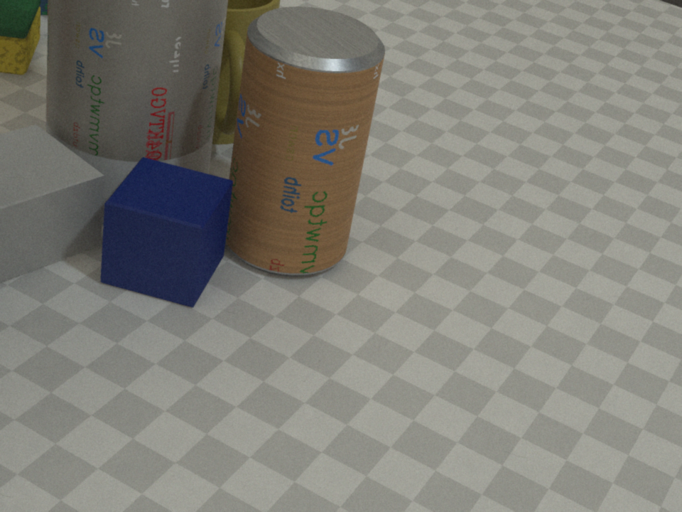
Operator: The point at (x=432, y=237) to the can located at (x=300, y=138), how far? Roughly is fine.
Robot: around 13 centimetres
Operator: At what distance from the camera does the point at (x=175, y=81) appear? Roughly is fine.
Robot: around 56 centimetres
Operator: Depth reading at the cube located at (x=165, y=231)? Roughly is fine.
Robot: around 54 centimetres
